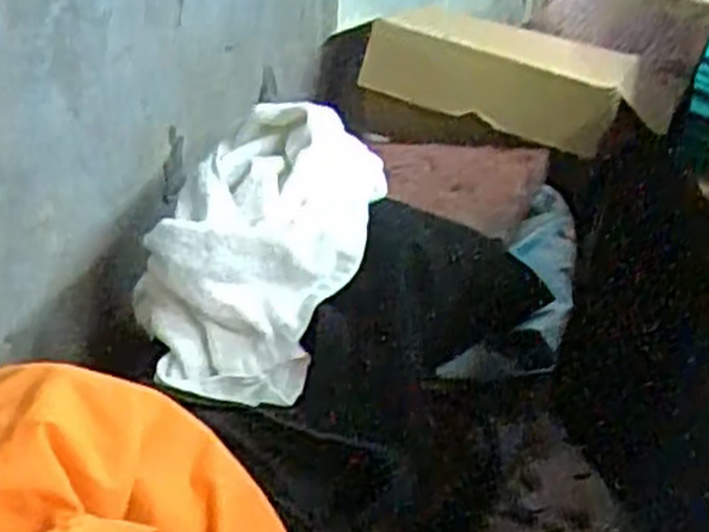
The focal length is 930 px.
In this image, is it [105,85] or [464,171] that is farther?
[464,171]

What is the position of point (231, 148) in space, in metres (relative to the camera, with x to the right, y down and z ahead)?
(-0.093, -0.089, 0.711)

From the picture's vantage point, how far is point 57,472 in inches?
17.67

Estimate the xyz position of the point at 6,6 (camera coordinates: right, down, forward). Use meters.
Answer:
(-0.218, -0.162, 0.593)

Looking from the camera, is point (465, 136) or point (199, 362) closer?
point (199, 362)

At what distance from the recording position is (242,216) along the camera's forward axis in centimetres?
66.6

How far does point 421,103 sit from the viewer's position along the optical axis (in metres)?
1.018

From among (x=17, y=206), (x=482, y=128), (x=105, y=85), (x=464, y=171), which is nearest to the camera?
(x=17, y=206)

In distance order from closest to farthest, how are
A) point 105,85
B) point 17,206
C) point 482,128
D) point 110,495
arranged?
point 110,495
point 17,206
point 105,85
point 482,128

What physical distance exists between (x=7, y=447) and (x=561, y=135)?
77.1 centimetres

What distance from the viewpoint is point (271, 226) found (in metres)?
0.658

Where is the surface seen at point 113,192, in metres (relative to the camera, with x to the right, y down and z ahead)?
(-0.189, -0.058, 0.740)

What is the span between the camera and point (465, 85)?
1.018 meters

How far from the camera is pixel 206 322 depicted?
655 mm

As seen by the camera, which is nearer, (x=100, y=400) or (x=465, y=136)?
(x=100, y=400)

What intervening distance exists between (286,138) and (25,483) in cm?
33.0

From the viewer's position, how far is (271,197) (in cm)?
66.6

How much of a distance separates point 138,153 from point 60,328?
0.162 meters

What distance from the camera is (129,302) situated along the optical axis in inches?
27.52

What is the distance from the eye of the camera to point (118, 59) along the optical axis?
72.4cm

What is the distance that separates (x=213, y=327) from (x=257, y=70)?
327mm

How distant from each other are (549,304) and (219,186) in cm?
27.3

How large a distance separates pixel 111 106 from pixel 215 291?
0.189 meters
